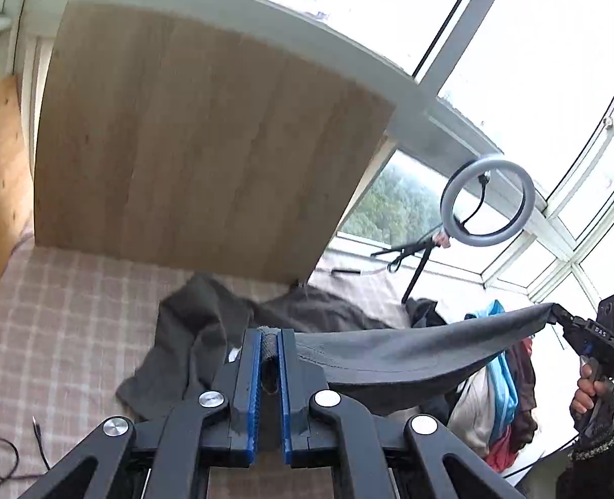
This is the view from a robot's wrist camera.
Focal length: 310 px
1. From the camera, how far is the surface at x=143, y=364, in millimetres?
382 mm
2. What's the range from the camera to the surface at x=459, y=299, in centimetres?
101.5 cm
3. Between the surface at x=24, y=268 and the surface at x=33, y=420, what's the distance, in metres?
0.258 m
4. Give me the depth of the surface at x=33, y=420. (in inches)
9.2 in
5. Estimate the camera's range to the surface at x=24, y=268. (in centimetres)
35.5 cm
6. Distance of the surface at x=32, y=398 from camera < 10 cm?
No
